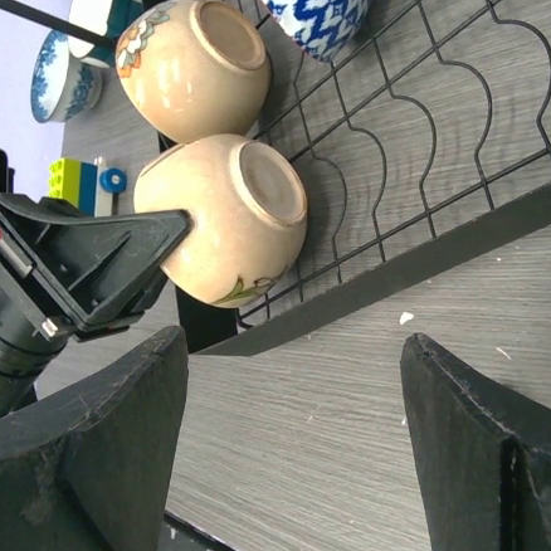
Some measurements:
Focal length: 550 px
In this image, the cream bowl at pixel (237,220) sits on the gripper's left.
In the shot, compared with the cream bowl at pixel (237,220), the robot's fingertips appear lower.
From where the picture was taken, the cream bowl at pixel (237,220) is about 313 millimetres away.
